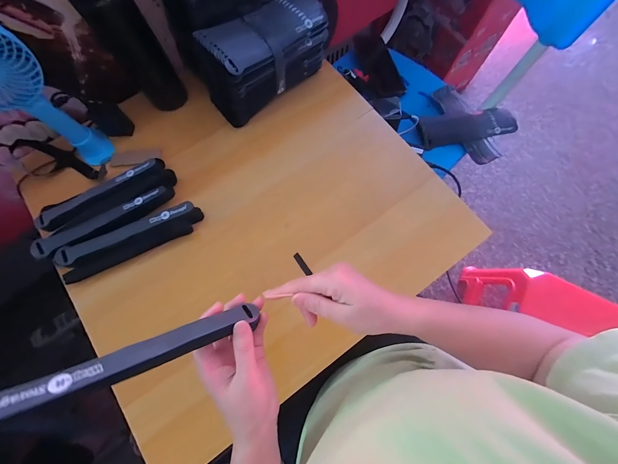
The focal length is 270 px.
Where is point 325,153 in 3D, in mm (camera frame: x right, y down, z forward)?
(30, -145, 490)

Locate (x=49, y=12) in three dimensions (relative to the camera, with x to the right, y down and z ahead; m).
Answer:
(-0.389, -0.328, 0.400)

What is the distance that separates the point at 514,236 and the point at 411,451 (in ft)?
3.582

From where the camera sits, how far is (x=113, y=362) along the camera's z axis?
215 mm

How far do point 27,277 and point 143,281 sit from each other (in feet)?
2.255

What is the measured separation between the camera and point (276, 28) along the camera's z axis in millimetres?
439

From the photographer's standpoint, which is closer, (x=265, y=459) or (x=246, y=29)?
(x=265, y=459)

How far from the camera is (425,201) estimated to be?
449 millimetres

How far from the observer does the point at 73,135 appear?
1.508 feet

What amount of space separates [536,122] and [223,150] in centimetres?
140.5

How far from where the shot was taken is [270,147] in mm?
494

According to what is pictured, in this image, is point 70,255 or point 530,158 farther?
point 530,158

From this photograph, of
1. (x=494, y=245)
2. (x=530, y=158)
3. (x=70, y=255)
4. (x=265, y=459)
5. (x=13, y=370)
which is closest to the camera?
(x=265, y=459)

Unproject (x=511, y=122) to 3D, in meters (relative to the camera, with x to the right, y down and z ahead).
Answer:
(0.455, -0.245, 0.601)

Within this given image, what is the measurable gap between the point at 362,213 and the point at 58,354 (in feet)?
3.592

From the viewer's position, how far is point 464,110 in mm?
617

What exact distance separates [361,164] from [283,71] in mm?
211

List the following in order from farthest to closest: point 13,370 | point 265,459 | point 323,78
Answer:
1. point 13,370
2. point 323,78
3. point 265,459

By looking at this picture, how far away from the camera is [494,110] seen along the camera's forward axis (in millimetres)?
605

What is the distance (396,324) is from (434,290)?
769 mm

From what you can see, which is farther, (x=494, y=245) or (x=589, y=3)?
(x=494, y=245)

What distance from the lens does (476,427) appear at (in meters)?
0.191

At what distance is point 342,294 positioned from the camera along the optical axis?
10.35 inches
